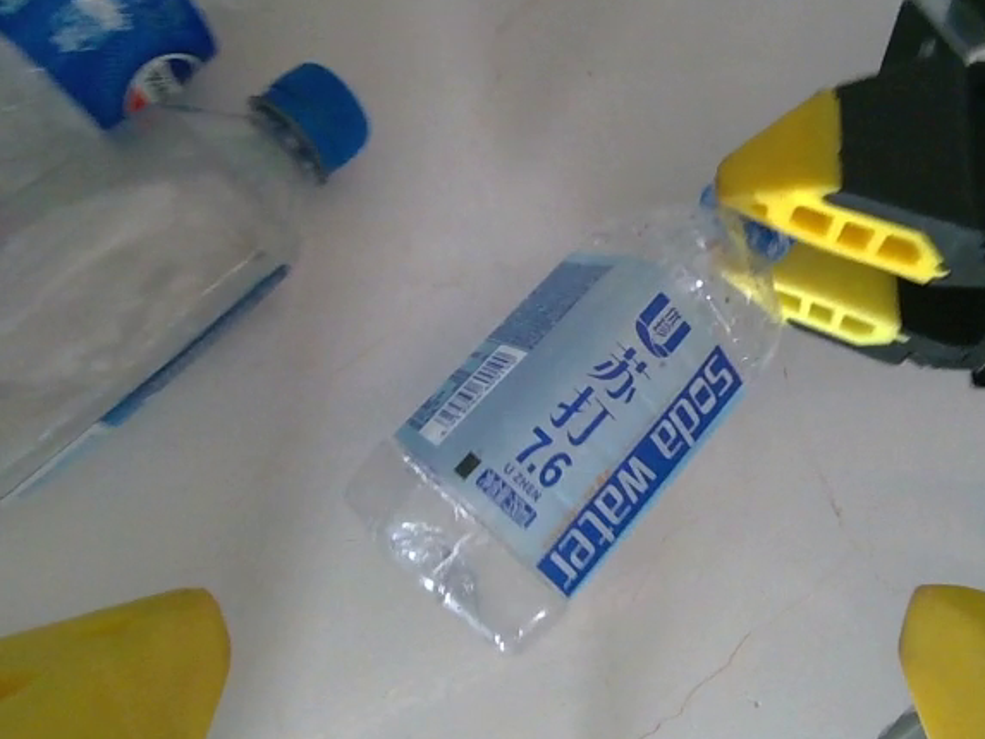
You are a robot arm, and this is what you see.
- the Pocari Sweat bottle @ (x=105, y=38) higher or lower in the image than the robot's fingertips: Higher
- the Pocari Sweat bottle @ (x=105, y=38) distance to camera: 6 in
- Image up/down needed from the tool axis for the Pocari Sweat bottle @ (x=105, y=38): Up
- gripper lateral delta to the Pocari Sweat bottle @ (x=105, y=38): Left 4 in
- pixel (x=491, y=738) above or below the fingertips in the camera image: Below
